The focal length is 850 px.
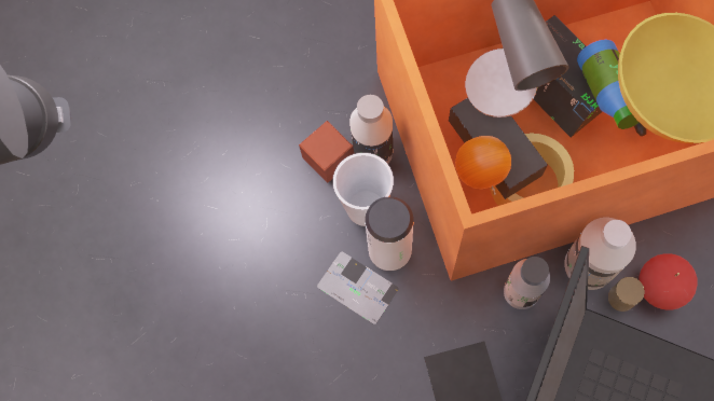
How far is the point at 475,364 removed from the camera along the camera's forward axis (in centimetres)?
100.0

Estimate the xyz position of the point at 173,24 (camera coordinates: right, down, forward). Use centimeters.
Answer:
(-24.8, -23.9, 116.9)

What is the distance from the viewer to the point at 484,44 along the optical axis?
1125mm

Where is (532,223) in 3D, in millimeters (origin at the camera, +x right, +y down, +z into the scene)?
(186, 25, 893)

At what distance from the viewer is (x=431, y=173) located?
0.927m

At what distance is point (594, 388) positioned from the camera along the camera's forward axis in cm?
97.6

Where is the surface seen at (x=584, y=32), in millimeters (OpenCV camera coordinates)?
(307, -227, 1136)

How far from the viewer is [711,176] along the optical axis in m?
0.942

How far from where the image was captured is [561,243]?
40.51 inches

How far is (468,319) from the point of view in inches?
40.20

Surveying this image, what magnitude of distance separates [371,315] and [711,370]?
40.5 centimetres

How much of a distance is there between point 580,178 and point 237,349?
475mm

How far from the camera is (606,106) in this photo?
0.967 metres

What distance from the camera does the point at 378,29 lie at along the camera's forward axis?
3.313 feet
